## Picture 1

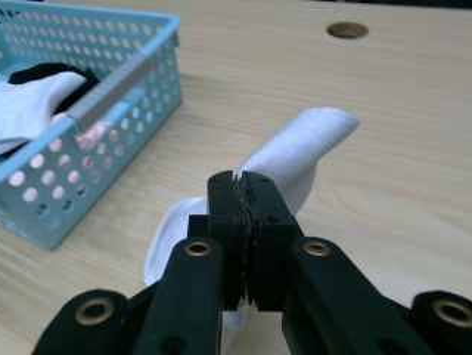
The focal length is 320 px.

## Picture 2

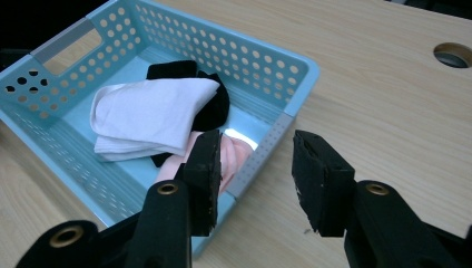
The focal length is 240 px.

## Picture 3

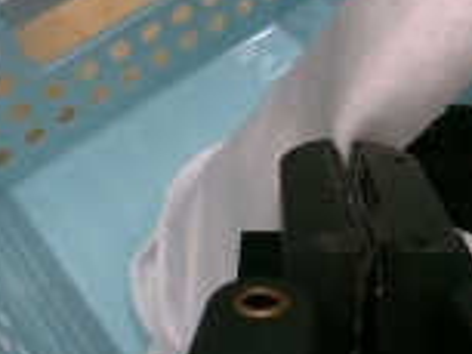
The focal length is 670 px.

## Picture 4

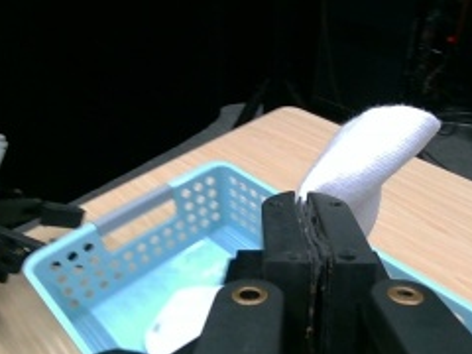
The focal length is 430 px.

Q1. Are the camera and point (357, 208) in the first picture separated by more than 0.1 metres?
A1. yes

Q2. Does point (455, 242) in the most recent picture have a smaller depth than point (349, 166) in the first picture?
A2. no

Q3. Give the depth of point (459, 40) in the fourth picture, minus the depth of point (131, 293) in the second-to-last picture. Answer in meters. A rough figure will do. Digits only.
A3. 1.54

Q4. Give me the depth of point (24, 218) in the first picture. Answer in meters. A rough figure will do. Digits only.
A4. 0.18

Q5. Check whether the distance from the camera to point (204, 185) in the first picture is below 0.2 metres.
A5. no

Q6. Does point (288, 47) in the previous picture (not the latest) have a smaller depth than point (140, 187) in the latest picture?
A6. yes

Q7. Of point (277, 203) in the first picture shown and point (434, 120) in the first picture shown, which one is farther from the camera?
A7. point (434, 120) in the first picture shown

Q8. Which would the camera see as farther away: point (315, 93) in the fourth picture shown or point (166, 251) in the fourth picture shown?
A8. point (315, 93) in the fourth picture shown

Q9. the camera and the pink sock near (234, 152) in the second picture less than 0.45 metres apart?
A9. yes

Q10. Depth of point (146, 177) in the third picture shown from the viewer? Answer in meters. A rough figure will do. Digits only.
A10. 0.28

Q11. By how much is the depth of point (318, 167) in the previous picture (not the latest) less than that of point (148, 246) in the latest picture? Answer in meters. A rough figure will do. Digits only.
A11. 0.31

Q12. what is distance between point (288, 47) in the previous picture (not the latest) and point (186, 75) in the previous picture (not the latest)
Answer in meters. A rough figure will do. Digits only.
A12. 0.05

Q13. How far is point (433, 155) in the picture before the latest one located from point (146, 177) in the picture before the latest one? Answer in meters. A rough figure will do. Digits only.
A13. 0.12

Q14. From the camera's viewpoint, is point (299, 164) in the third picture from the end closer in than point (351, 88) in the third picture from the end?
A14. yes

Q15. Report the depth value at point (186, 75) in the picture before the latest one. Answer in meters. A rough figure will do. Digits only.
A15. 0.30

